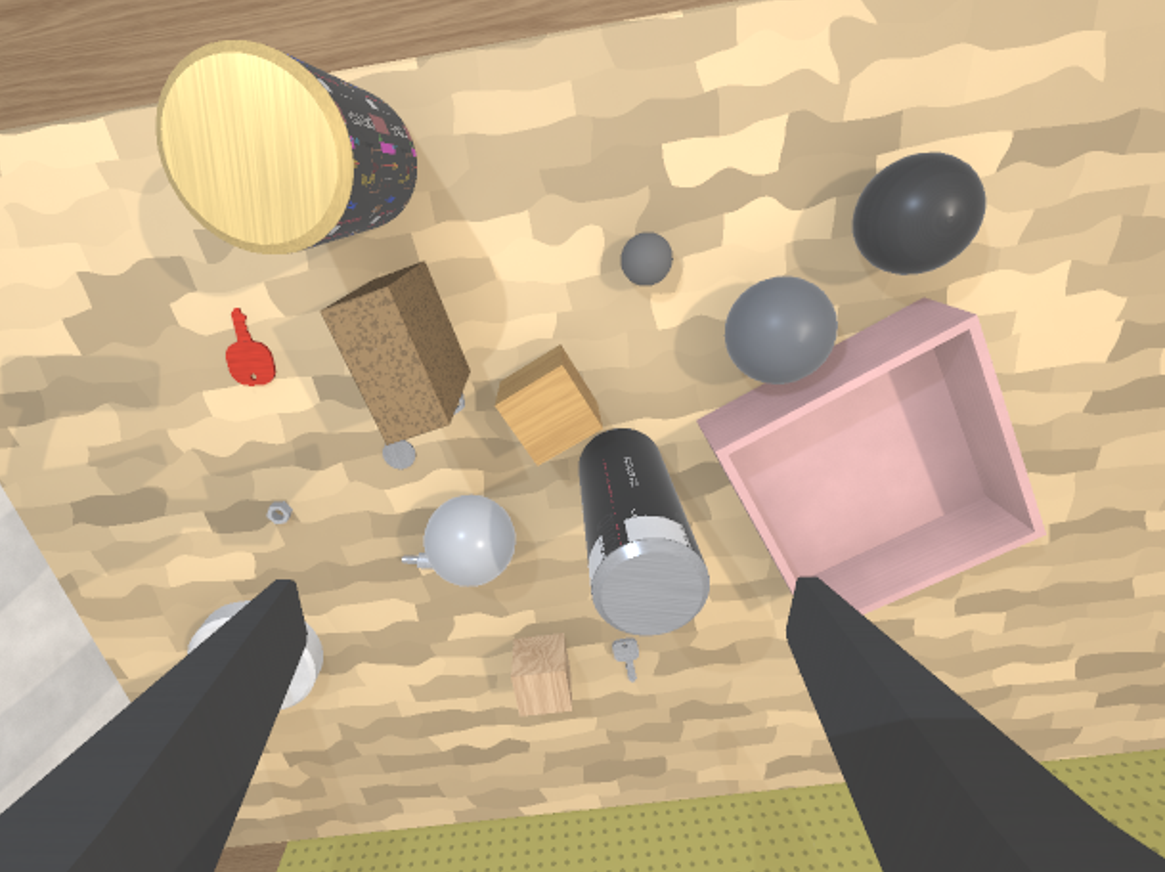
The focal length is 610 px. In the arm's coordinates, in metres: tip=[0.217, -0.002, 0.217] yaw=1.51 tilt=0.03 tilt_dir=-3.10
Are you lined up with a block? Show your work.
Block: pixel (548, 406)
Where the gripper would land: (547, 303)
Offset right in the image ≈ 0.000 m
Offset up in the image ≈ -0.046 m
Image right, in the arm's axes = (cos(yaw), sin(yaw)) = (cos(1.51), sin(1.51)) = (0.061, 0.998)
Image up, in the arm's axes = (-sin(yaw), cos(yaw)) = (-0.998, 0.061)
Move = offset right · image right + offset up · image up = 0.000 · (0.061, 0.998) + (-0.046) · (-0.998, 0.061) = (0.046, -0.003) m
Goal = tip + move = (0.217, -0.002) + (0.046, -0.003) = (0.263, -0.005) m
Distance to move = √(0.046² + (-0.003)²) = 0.046 m
Lined up (within 0.02 m)? 0.046 ≥ 0.02, so no
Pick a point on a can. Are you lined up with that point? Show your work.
Can: pixel (637, 538)
Where the gripper would land: (547, 303)
Offset right in the image ≈ 0.039 m
Offset up in the image ≈ -0.076 m
Image right, in the arm's axes = (cos(yaw), sin(yaw)) = (cos(1.51), sin(1.51)) = (0.061, 0.998)
Image up, in the arm's axes = (-sin(yaw), cos(yaw)) = (-0.998, 0.061)
Move = offset right · image right + offset up · image up = 0.039 · (0.061, 0.998) + (-0.076) · (-0.998, 0.061) = (0.078, 0.034) m
Goal = tip + move = (0.217, -0.002) + (0.078, 0.034) = (0.295, 0.032) m
Distance to move = √(0.078² + 0.034²) = 0.085 m
Lined up (within 0.02 m)? 0.085 ≥ 0.02, so no
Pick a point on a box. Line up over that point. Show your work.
Box: pixel (400, 352)
Where the gripper would land: (547, 303)
Offset right in the image ≈ -0.066 m
Offset up in the image ≈ -0.004 m
Image right, in the arm's axes = (cos(yaw), sin(yaw)) = (cos(1.51), sin(1.51)) = (0.061, 0.998)
Image up, in the arm's axes = (-sin(yaw), cos(yaw)) = (-0.998, 0.061)
Move = offset right · image right + offset up · image up = -0.066 · (0.061, 0.998) + (-0.004) · (-0.998, 0.061) = (0.000, -0.066) m
Goal = tip + move = (0.217, -0.002) + (0.000, -0.066) = (0.217, -0.068) m
Distance to move = √(0.000² + (-0.066)²) = 0.066 m
Lined up before moving (within 0.02 m)? 0.066 ≥ 0.02, so no
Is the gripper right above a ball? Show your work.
Ball: pixel (647, 259)
Where the gripper would land: (547, 303)
Offset right in the image ≈ 0.051 m
Offset up in the image ≈ 0.028 m
Image right, in the arm's axes = (cos(yaw), sin(yaw)) = (cos(1.51), sin(1.51)) = (0.061, 0.998)
Image up, in the arm's axes = (-sin(yaw), cos(yaw)) = (-0.998, 0.061)
Move = offset right · image right + offset up · image up = 0.051 · (0.061, 0.998) + 0.028 · (-0.998, 0.061) = (-0.025, 0.053) m
Goal = tip + move = (0.217, -0.002) + (-0.025, 0.053) = (0.192, 0.051) m
Distance to move = √((-0.025)² + 0.053²) = 0.059 m
Lined up (within 0.02 m)? 0.059 ≥ 0.02, so no
